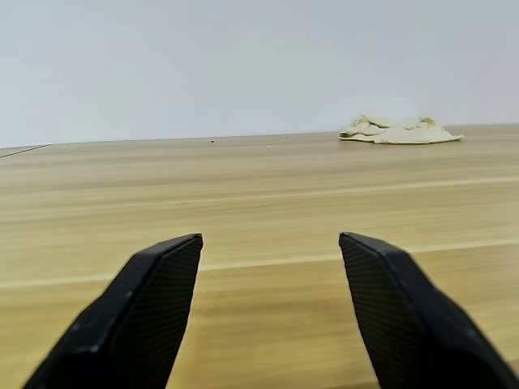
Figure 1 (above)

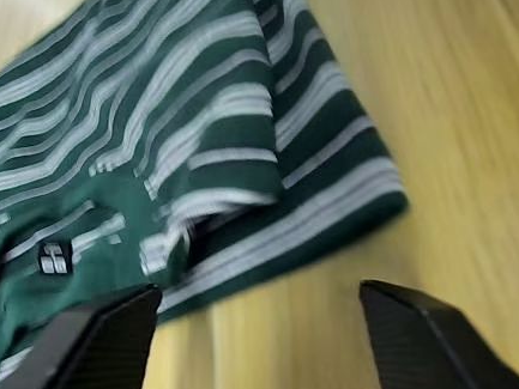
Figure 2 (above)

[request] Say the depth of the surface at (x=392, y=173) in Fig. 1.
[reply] 0.334 m
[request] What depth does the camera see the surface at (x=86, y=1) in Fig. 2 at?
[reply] 0.281 m
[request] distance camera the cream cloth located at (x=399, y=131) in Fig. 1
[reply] 0.529 m
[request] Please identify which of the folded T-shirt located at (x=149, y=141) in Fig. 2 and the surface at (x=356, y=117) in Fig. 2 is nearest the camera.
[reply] the surface at (x=356, y=117) in Fig. 2
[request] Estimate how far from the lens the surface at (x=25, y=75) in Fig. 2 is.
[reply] 0.284 m
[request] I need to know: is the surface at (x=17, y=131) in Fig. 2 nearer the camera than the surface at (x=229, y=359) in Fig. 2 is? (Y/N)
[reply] N
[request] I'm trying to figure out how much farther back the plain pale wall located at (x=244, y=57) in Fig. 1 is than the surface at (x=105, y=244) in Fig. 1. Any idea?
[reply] 0.299 m
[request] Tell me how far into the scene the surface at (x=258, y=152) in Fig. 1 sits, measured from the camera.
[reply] 0.470 m
